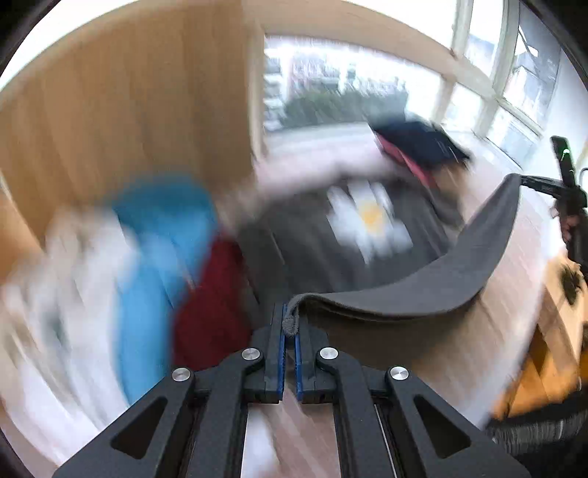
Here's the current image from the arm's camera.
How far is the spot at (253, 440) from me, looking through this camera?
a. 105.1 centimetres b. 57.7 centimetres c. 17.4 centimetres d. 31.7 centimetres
c. 17.4 centimetres

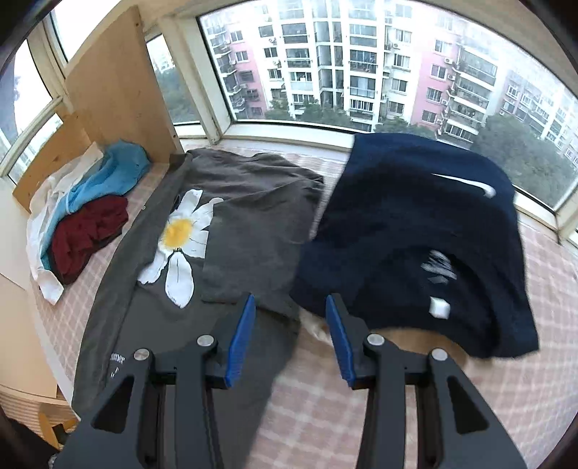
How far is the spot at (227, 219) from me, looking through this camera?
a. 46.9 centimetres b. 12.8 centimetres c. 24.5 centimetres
c. 24.5 centimetres

